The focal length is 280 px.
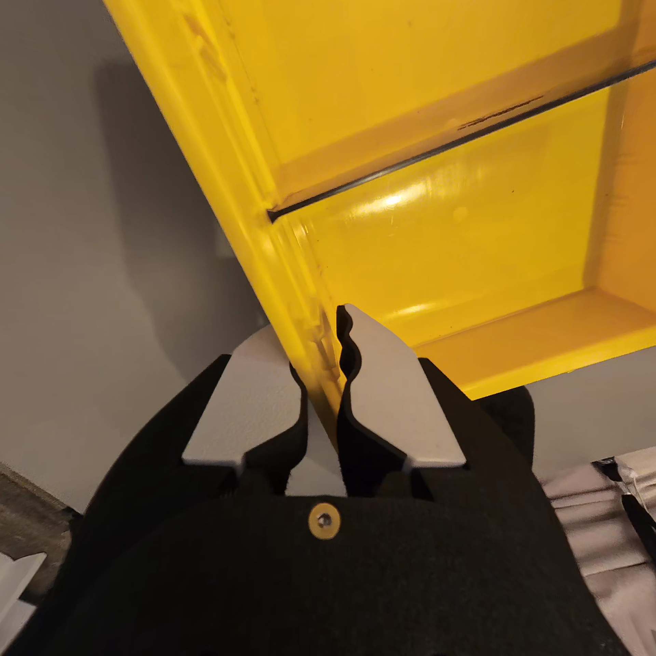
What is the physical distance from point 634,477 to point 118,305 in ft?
1.876

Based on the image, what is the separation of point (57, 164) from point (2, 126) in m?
0.024

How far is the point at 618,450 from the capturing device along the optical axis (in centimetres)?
30.8

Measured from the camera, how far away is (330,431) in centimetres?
11.5

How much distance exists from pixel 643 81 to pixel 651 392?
0.272 meters

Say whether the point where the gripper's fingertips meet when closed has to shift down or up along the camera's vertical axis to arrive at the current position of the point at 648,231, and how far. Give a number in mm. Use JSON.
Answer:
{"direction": "up", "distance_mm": 48}

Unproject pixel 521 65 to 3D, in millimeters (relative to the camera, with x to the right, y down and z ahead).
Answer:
(95, -129, 135)

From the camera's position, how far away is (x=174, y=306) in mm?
181

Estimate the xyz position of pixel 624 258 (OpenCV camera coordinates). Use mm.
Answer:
(190, -45, 176)

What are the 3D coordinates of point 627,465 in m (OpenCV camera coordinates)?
(0.377, 0.174, 0.347)

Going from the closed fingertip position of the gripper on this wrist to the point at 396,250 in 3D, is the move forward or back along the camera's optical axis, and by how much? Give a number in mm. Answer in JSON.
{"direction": "forward", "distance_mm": 30}

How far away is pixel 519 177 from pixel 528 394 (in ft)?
0.559

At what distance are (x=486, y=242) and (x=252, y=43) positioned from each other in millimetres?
162

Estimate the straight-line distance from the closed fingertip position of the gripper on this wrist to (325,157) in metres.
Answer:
0.081

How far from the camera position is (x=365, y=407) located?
0.250 feet

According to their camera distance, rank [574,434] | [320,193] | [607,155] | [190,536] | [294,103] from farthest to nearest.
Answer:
[574,434], [607,155], [294,103], [320,193], [190,536]

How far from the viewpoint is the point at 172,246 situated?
0.536 feet

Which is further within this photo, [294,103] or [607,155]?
[607,155]

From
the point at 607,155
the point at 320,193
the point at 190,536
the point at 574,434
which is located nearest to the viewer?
the point at 190,536

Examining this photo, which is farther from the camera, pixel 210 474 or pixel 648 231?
pixel 648 231

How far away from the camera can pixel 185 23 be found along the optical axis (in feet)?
0.225

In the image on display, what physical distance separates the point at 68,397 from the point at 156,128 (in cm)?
20.2

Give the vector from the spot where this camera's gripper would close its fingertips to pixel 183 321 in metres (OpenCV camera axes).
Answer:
(-0.097, 0.004, 0.043)

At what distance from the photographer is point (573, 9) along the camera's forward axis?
12.8 centimetres

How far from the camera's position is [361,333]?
0.349ft

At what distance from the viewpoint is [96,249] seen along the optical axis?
16.0 centimetres

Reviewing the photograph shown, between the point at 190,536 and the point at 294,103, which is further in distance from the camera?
the point at 294,103
